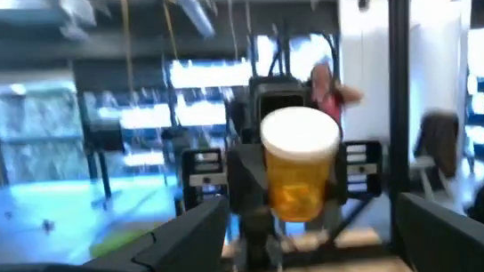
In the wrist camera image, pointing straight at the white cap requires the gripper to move up.
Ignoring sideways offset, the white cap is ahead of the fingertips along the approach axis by 5.4 cm.
